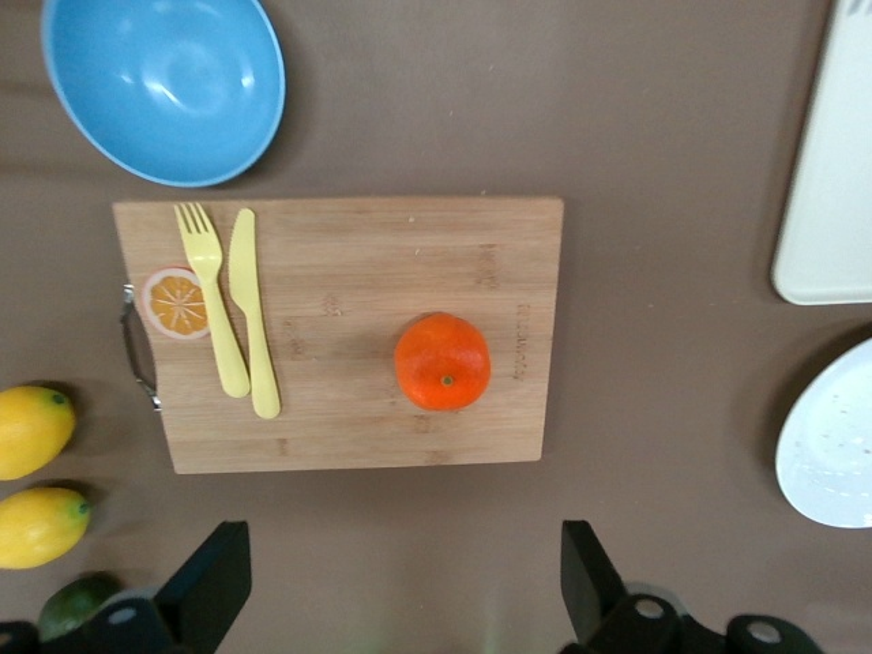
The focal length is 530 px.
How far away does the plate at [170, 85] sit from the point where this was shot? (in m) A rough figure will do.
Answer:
I'd estimate 0.35 m.
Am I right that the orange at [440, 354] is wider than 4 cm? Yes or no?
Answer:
Yes.
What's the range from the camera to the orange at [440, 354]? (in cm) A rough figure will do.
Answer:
38 cm, roughly.
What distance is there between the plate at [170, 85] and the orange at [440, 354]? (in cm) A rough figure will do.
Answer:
Just about 26 cm.
